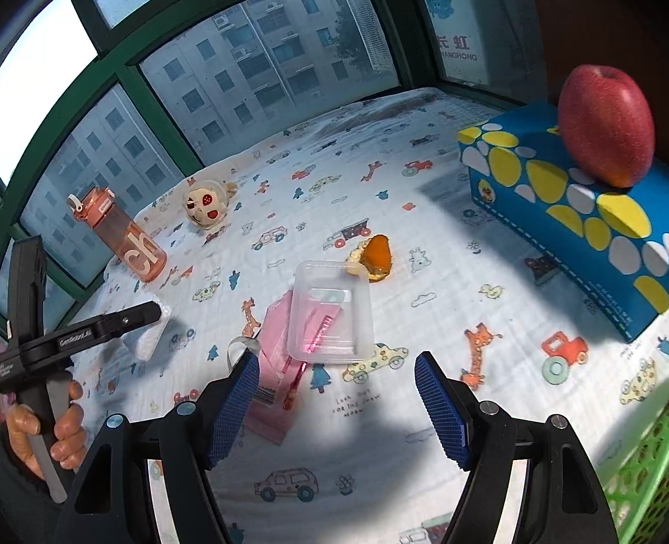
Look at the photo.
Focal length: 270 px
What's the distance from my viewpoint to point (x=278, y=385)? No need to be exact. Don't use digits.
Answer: nineteen centimetres
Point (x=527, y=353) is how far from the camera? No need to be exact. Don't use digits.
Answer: fourteen centimetres
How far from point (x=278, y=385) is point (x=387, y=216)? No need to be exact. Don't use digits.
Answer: twenty-one centimetres
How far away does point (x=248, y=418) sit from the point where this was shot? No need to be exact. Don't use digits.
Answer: nineteen centimetres
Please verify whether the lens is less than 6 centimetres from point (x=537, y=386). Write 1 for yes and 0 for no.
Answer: 0
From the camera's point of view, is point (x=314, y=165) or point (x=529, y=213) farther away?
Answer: point (x=314, y=165)
